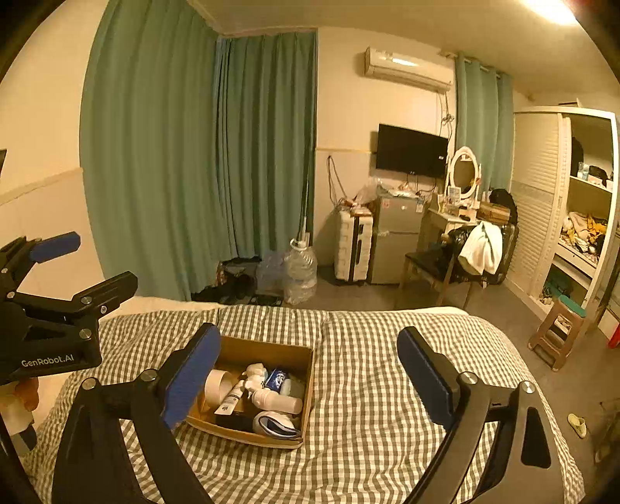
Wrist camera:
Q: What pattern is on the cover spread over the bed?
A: A checked pattern
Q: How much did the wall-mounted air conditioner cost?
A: I can't tell its price from the photo.
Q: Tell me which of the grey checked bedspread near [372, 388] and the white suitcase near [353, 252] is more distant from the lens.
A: the white suitcase
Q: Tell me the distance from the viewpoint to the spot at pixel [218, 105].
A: approx. 169cm
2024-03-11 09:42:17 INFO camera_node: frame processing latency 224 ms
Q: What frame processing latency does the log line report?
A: 224 ms
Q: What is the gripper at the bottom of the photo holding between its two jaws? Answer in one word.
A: Nothing
